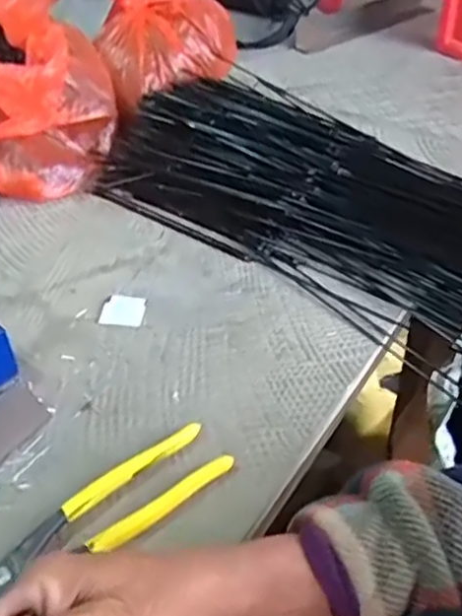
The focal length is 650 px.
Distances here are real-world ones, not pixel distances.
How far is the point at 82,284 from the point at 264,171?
0.734ft

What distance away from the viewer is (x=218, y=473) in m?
0.428

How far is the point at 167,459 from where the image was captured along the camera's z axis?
0.436m

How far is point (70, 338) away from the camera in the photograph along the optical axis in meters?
0.554

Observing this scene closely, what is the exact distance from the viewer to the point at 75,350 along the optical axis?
543mm

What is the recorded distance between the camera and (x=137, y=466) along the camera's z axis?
0.431 metres

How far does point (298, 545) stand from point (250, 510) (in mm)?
126

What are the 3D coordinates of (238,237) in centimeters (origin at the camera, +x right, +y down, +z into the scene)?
(0.8, -7.1, 65.4)

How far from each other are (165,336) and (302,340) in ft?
0.377

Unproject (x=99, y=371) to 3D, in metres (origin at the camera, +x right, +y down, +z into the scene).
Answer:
(-0.105, 0.050, 0.520)

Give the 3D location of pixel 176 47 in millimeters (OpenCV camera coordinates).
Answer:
(-69, -330, 833)

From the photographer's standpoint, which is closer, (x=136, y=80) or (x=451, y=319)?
(x=451, y=319)

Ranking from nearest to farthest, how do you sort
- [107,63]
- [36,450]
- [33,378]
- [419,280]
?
1. [36,450]
2. [33,378]
3. [419,280]
4. [107,63]

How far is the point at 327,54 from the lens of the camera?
101.0 centimetres

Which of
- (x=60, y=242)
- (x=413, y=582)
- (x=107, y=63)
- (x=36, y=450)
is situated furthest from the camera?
(x=107, y=63)

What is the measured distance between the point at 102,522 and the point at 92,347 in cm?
17.5

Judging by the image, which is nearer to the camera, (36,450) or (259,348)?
(36,450)

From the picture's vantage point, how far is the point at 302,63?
1.021 m

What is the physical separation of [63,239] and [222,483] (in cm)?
34.8

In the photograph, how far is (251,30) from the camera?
125.2 centimetres

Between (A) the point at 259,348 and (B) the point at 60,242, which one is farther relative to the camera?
(B) the point at 60,242

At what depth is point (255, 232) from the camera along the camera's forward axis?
0.652 metres

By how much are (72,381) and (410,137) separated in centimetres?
56.4
